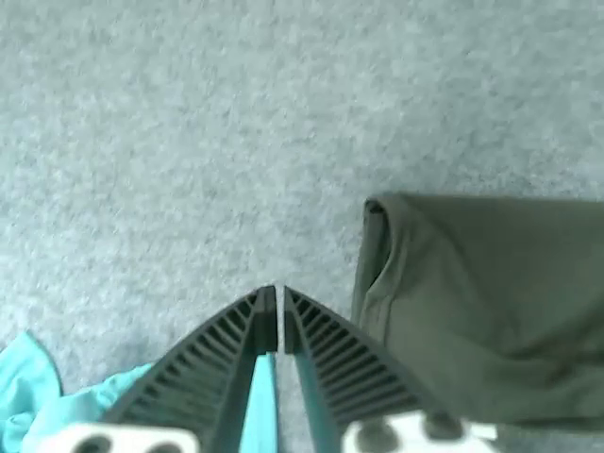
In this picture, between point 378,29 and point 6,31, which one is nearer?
point 378,29

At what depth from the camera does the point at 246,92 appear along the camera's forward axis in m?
0.338

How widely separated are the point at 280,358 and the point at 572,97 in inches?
10.95

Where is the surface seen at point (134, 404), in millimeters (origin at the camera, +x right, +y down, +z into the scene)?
(-32, 34, 83)

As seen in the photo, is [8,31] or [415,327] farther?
[8,31]

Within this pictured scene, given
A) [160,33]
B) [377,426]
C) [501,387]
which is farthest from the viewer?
[160,33]

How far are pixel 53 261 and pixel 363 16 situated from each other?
0.309 meters

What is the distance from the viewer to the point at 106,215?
0.332 meters

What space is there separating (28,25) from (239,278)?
29.9 centimetres

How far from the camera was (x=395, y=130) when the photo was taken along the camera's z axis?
317mm

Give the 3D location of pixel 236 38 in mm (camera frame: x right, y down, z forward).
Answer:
(-52, -154, 349)

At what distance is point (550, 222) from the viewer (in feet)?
0.954

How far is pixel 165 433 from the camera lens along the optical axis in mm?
74

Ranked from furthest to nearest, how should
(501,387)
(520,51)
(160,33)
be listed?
(160,33) → (520,51) → (501,387)

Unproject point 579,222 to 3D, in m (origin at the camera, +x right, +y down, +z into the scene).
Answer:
(0.189, -0.003, 0.289)

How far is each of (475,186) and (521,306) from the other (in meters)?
0.086

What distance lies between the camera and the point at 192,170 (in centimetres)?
33.0

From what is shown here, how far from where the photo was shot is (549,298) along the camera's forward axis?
281mm

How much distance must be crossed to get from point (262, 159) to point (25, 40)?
0.246m

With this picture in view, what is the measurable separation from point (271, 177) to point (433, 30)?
0.169 metres

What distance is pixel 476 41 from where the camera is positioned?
0.323 m

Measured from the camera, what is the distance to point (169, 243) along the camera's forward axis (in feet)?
1.053

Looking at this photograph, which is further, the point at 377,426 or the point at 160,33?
the point at 160,33
